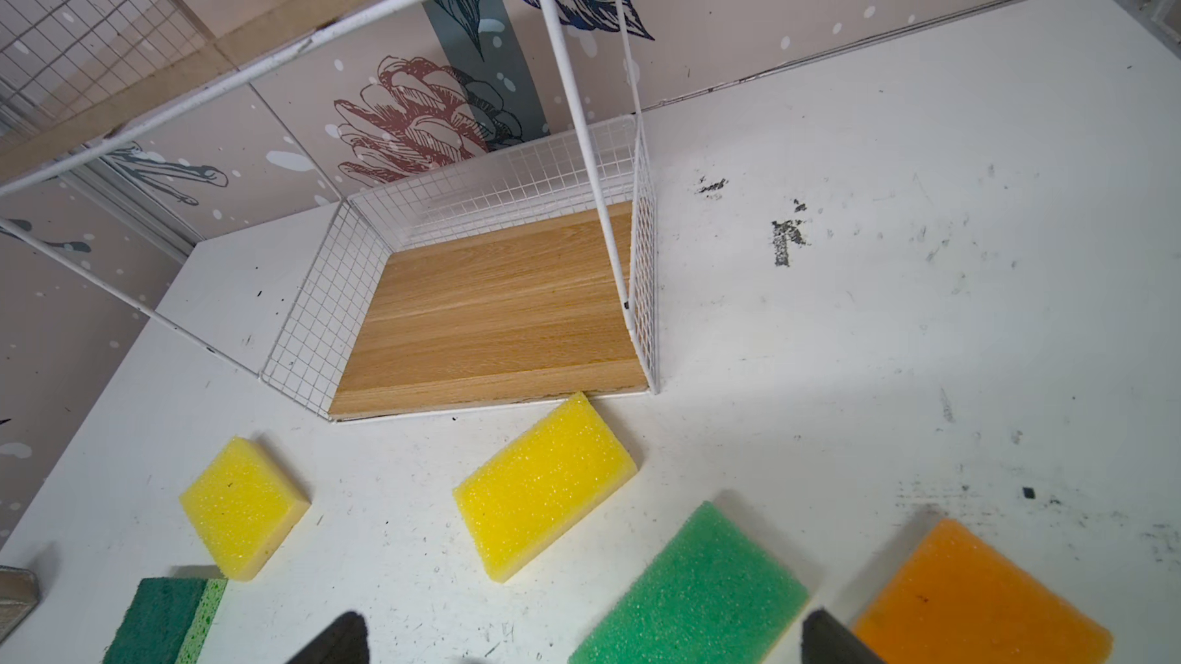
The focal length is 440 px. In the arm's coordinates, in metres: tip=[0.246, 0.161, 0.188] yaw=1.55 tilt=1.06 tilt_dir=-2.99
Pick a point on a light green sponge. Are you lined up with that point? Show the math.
Light green sponge: pixel (688, 633)
Where the gripper would land if lowered straight down: (675, 659)
Offset right in the picture ~ 0.008 m
Offset up in the picture ~ 0.010 m
Picture right, in the arm's axes = (cos(yaw), sin(yaw)) = (cos(1.55), sin(1.55)) = (0.021, 1.000)
Picture up, in the arm's axes = (-sin(yaw), cos(yaw)) = (-1.000, 0.021)
Move = offset right * picture right + offset up * picture up = 0.008 * (0.021, 1.000) + 0.010 * (-1.000, 0.021) = (-0.010, 0.008) m
New position = tip + move = (0.246, 0.161) + (-0.010, 0.008) = (0.236, 0.169) m
Distance to move = sqrt((-0.010)**2 + 0.008**2) = 0.013 m
Lined up (within 0.02 m)? 0.013 < 0.02, so yes
